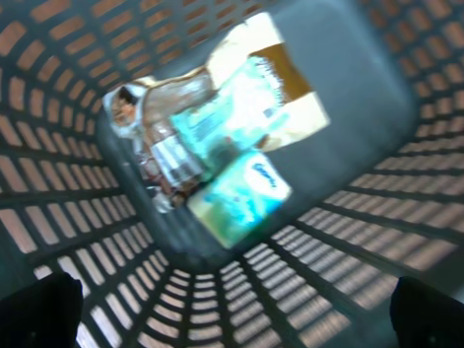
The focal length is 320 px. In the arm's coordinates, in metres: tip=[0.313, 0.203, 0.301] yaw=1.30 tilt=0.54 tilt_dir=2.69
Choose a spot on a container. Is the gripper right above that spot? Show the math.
Container: at (415, 178)
Going straight down, the gripper lands at: (207, 235)
Error right in the picture: about 0.182 m
Error up in the picture: about 0.050 m
Picture right, in the arm's axes = (cos(yaw), sin(yaw)) = (cos(1.30), sin(1.30)) = (0.267, 0.964)
Picture up, in the arm's axes = (-sin(yaw), cos(yaw)) = (-0.964, 0.267)
Move = error right * picture right + error up * picture up = 0.182 * (0.267, 0.964) + 0.050 * (-0.964, 0.267) = (0.000, 0.189) m
Target = tip + move = (0.313, 0.203) + (0.000, 0.189) = (0.313, 0.392) m
Length of the move = sqrt(0.000^2 + 0.189^2) = 0.189 m
Lined up (within 0.02 m)? 0.189 >= 0.02, so no
